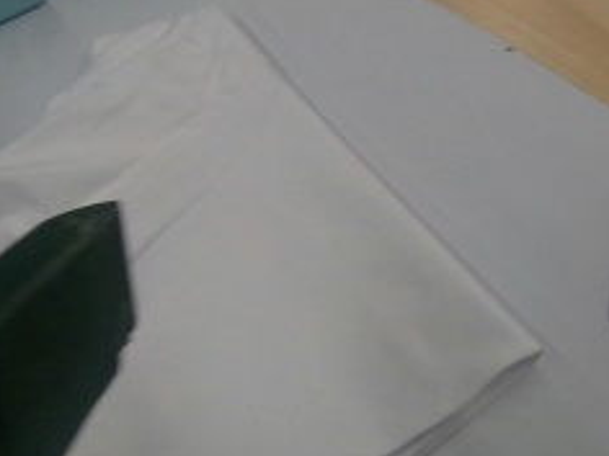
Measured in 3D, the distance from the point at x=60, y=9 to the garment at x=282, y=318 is 24cm.
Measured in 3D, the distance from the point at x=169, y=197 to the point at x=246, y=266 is 5cm.
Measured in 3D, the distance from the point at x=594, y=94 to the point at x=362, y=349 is 19cm.
